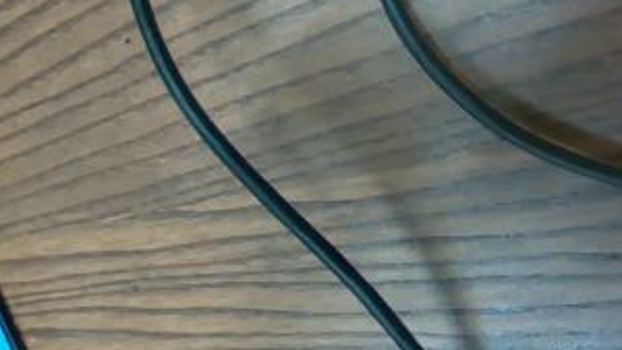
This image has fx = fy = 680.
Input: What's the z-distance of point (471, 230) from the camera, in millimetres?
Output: 189 mm.
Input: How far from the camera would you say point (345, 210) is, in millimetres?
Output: 198 mm.
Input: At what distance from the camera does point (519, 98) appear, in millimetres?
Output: 175 mm.
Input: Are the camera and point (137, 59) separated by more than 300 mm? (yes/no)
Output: No.
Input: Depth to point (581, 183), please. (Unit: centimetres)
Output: 17.7 cm.
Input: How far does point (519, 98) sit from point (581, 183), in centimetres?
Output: 2.6 cm.
